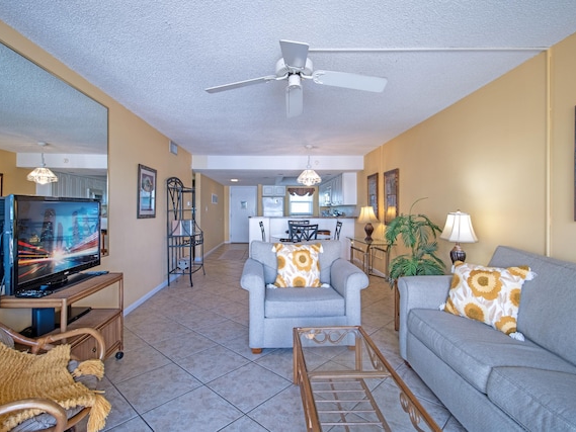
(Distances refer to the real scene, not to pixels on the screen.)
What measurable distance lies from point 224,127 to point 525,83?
9.97ft

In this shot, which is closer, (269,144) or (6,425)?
(6,425)

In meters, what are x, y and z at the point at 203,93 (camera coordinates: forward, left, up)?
(2.49, 0.81, 1.17)

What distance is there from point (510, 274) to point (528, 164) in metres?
0.95

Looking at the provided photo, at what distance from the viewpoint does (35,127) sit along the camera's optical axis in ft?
5.73

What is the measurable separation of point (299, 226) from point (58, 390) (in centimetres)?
391

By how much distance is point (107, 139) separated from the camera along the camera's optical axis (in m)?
2.47

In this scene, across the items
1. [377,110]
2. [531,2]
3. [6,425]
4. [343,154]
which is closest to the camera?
[6,425]

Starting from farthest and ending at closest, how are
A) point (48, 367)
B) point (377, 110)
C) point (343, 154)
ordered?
point (343, 154) → point (377, 110) → point (48, 367)

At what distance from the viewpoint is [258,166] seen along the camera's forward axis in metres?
5.33

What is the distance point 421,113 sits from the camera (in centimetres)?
319

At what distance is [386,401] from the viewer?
163 cm

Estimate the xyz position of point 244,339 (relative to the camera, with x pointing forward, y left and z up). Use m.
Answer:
(2.36, 0.40, -1.11)

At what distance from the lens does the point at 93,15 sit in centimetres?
146

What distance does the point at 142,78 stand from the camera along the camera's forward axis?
2169 mm

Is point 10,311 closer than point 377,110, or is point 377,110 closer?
point 10,311

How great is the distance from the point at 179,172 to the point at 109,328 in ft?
10.5

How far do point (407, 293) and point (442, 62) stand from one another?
176 centimetres

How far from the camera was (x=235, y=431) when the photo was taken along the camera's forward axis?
1.37 meters

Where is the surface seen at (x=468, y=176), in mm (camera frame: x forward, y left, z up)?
(2704, -1761, 389)

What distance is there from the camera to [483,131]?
8.22 feet

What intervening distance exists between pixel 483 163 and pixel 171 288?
4.03 meters

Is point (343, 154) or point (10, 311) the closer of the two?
point (10, 311)
